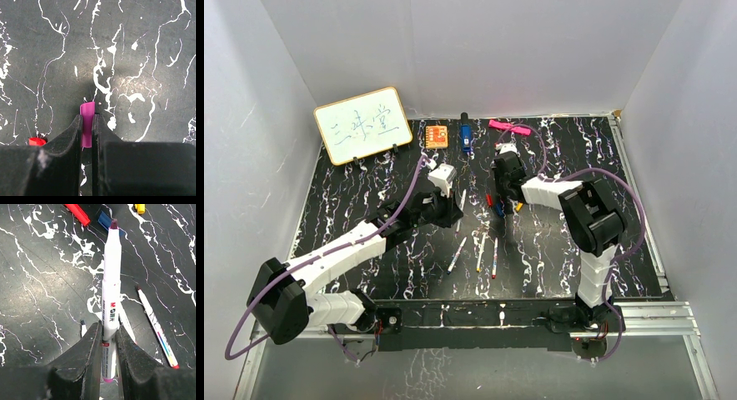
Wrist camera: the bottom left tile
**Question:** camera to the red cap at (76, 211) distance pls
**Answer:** 29.1 cm

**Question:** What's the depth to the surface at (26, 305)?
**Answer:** 27.3 cm

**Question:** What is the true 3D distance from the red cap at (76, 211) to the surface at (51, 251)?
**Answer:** 6.3 cm

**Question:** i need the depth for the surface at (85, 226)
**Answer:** 29.7 cm

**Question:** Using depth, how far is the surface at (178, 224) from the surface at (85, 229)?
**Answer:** 15.4 cm

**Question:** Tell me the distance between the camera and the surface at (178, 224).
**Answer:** 34.7 cm

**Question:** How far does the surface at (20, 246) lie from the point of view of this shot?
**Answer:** 27.8 cm

